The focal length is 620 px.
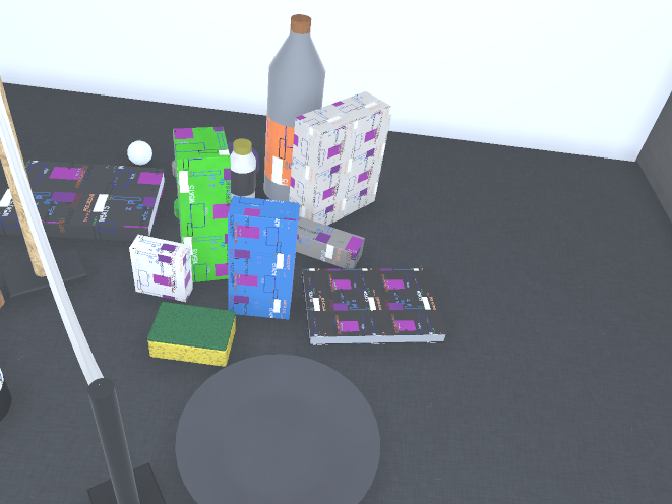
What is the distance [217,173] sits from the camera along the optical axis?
790 millimetres

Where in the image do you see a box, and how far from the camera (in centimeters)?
[203,198], 81.1 centimeters

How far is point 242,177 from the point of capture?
102.4 cm

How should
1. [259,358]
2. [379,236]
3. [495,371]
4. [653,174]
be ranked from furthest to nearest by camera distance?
[653,174] → [379,236] → [495,371] → [259,358]

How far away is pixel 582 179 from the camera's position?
1.239 metres

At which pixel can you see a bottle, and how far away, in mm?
(290,102), 940 mm

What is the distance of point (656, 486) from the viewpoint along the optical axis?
2.453 ft

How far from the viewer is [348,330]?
0.850 meters

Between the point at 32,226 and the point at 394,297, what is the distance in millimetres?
491

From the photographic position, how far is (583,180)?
4.056 feet

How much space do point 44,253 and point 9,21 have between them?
2.569 feet

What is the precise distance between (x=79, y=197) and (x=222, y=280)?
280 millimetres

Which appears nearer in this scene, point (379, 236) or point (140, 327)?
point (140, 327)

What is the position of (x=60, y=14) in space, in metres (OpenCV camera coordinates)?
(-0.530, -0.457, 1.178)

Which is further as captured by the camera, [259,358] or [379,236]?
[379,236]

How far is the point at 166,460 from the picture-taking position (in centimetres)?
70.0

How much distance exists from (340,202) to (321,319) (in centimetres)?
24.6

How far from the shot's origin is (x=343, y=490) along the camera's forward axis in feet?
2.245

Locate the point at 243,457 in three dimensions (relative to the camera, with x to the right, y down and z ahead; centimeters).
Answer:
(-10.7, 23.7, 70.9)
